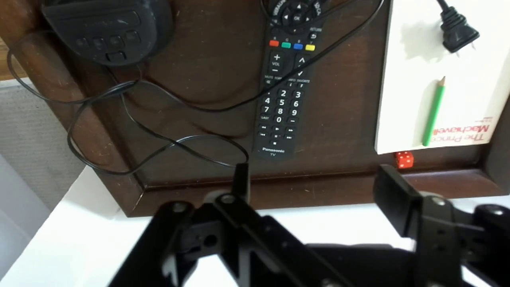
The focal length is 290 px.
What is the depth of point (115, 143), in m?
0.366
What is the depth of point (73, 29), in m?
0.243
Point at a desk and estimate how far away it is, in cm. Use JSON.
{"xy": [339, 119], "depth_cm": 33.5}
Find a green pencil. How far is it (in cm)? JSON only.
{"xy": [434, 111], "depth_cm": 31.2}
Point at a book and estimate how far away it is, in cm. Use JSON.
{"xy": [414, 96], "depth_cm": 30.7}
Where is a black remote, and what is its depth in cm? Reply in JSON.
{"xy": [280, 101], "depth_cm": 29.2}
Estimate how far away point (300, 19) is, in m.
0.243
